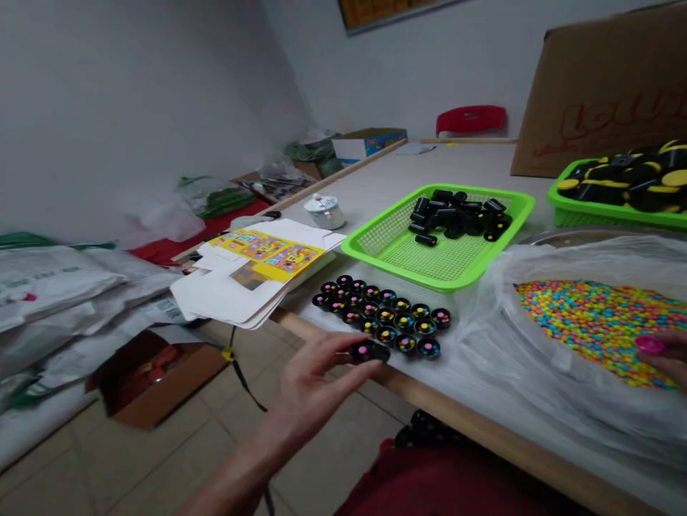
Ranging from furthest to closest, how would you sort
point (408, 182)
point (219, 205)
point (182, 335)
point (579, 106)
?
point (219, 205) > point (182, 335) > point (408, 182) > point (579, 106)

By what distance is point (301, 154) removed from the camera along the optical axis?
1.908 m

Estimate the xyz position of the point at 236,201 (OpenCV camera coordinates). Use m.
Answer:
(-0.614, -0.450, 1.567)

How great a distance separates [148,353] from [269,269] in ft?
4.268

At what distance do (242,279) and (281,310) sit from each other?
109 millimetres

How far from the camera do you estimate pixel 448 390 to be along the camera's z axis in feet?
0.887

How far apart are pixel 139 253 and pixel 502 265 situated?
70.74 inches

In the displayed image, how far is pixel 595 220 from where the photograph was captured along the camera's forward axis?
0.331 metres

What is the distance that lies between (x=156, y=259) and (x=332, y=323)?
1438 mm

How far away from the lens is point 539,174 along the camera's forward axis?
1.829ft

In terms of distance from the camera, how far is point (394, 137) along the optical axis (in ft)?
5.054

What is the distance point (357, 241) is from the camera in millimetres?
461

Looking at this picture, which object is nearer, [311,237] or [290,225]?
[311,237]

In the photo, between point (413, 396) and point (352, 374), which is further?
point (413, 396)

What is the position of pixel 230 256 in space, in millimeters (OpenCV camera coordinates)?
(-229, -4, 556)

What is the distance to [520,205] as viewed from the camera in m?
0.374

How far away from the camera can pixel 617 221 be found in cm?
30.5

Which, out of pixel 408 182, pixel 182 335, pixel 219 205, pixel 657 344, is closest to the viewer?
pixel 657 344

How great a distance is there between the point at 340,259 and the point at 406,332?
0.281 m

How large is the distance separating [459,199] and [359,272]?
311 millimetres

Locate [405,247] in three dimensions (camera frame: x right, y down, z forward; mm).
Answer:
(137, -32, 492)

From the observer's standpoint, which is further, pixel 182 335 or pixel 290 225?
pixel 182 335

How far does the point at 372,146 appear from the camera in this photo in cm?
152.6
